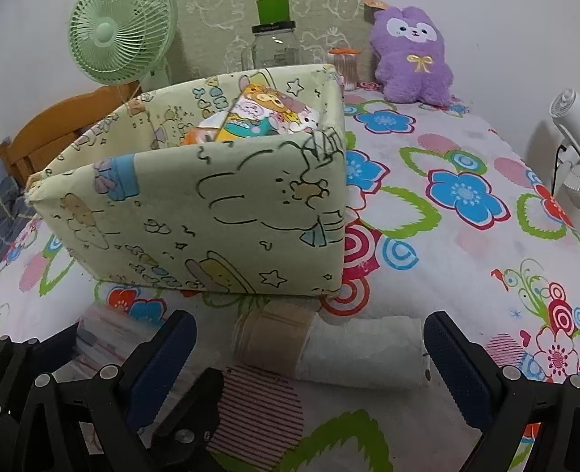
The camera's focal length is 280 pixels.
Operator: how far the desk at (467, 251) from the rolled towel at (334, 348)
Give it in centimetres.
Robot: ~11.9 centimetres
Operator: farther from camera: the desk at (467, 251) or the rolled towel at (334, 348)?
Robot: Farther: the desk
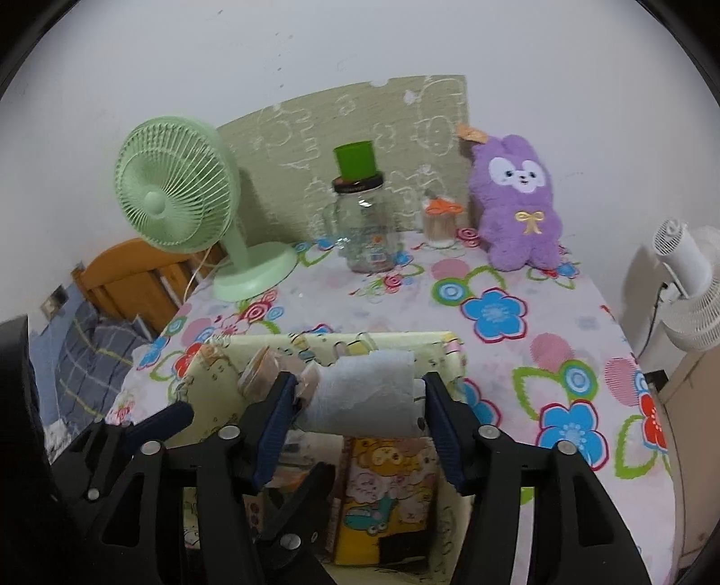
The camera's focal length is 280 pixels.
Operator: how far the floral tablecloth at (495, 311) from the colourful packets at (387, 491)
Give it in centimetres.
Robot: ~25.5 centimetres
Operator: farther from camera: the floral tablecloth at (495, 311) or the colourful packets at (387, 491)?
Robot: Farther: the floral tablecloth
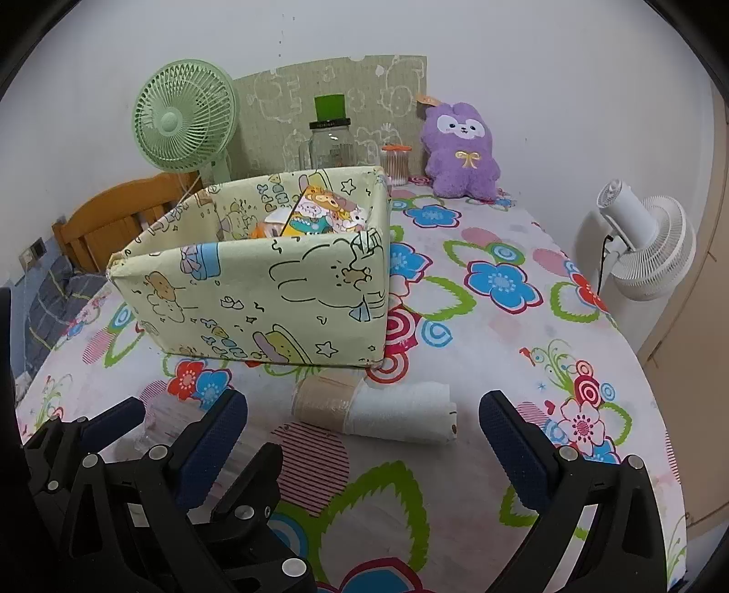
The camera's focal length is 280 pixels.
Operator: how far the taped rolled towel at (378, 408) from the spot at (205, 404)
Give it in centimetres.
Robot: ~12.3 centimetres
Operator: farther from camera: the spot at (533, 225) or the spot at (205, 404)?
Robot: Farther: the spot at (533, 225)
